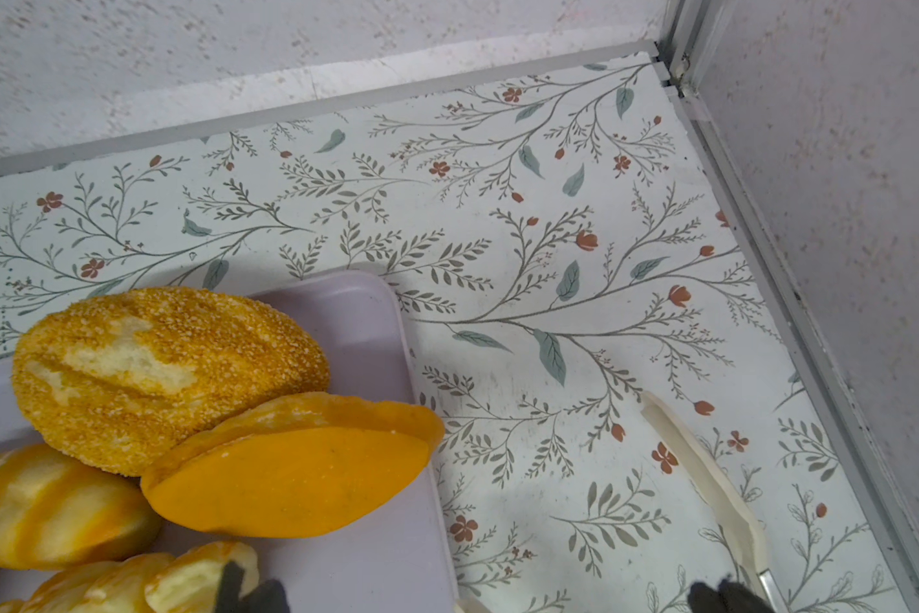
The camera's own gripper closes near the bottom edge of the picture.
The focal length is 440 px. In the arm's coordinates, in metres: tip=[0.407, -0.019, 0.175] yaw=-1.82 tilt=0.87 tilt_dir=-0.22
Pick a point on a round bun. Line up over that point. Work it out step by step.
Round bun: at (135, 368)
Where the gripper would land: (510, 579)
Gap right in the picture: about -0.187 m
Gap up in the picture: about 0.094 m
Picture right, in the arm's axes = (cos(yaw), sin(yaw)) = (cos(-1.82), sin(-1.82)) = (-0.247, -0.969)
Picture up, in the arm's axes = (-sin(yaw), cos(yaw)) = (0.969, -0.247)
Move = gap right * picture right + gap up * picture up = -0.187 * (-0.247, -0.969) + 0.094 * (0.969, -0.247) = (0.137, 0.158) m
New position = tip + move = (0.407, -0.019) + (0.137, 0.158) = (0.544, 0.139) m
Length of the move = sqrt(0.137^2 + 0.158^2) = 0.209 m
Lined up before moving (within 0.02 m)? 0.209 >= 0.02, so no
